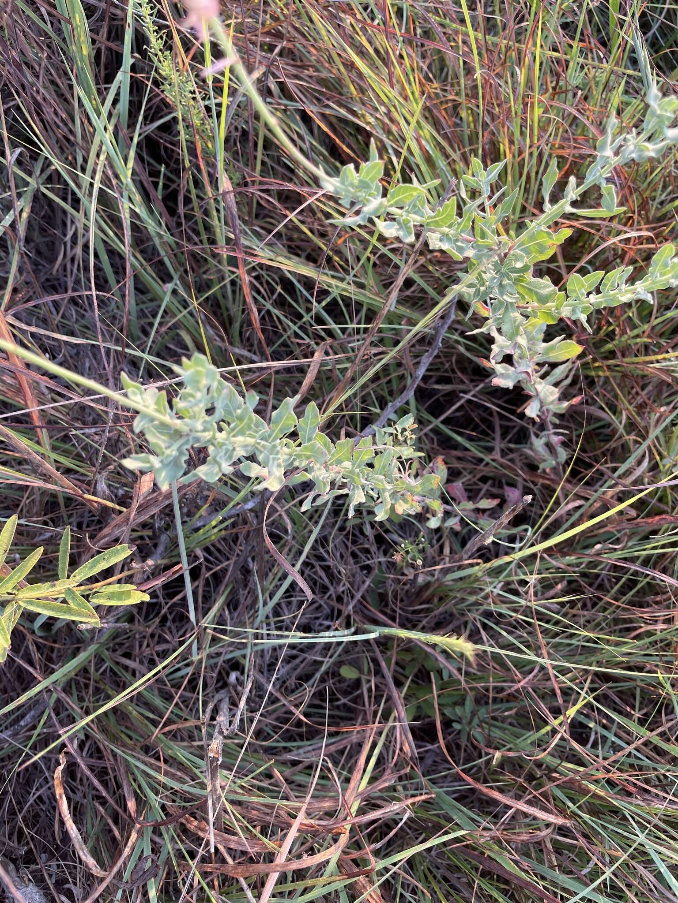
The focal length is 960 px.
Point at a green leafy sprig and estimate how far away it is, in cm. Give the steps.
Position in the image: (277, 448)
Edges: (128, 397), (438, 488)
Size in pixels = sqrt((438 - 128)^2 + (488 - 397)^2) = 323 px
Real size: about 16.1 cm
Distance from the camera = focal length * real size / size in pixels = 960 * 16.1 / 323 = 47.9 cm
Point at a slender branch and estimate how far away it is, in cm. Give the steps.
Position in the image: (417, 375)
Edges: (371, 434), (455, 295)
Size in pixels = sqrt((455 - 371)^2 + (434 - 295)^2) = 162 px
Real size: about 10.5 cm
Distance from the camera = focal length * real size / size in pixels = 960 * 10.5 / 162 = 62.2 cm
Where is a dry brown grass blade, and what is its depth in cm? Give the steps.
Position in the image: (241, 259)
Edges: (223, 174), (269, 359)
Size in pixels = sqrt((269 - 223)^2 + (359 - 174)^2) = 191 px
Real size: about 12.1 cm
Distance from the camera = focal length * real size / size in pixels = 960 * 12.1 / 191 = 60.8 cm
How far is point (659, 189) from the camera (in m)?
0.689
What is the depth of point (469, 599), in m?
0.668
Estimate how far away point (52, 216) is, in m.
0.731
